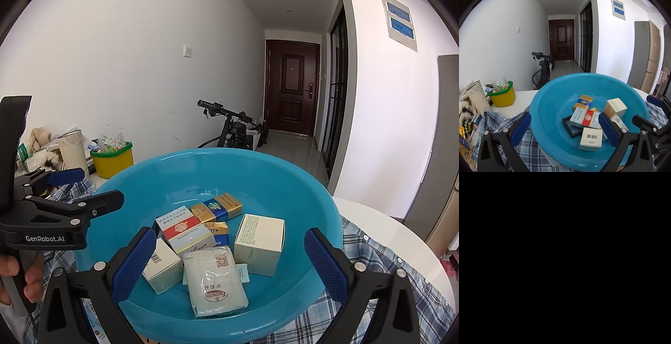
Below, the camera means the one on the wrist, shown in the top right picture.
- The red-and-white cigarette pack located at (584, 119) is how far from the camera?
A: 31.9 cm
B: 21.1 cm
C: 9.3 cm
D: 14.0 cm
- B
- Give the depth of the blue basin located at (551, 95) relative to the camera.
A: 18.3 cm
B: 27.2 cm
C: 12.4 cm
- B
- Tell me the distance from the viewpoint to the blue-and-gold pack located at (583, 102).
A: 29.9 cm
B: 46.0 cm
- A
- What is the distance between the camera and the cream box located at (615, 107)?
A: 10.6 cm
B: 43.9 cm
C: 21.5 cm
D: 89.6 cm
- C
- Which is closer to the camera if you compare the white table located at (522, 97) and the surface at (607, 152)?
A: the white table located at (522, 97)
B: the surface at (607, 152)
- B
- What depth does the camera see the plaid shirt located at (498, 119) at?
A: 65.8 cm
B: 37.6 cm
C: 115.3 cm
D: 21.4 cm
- D
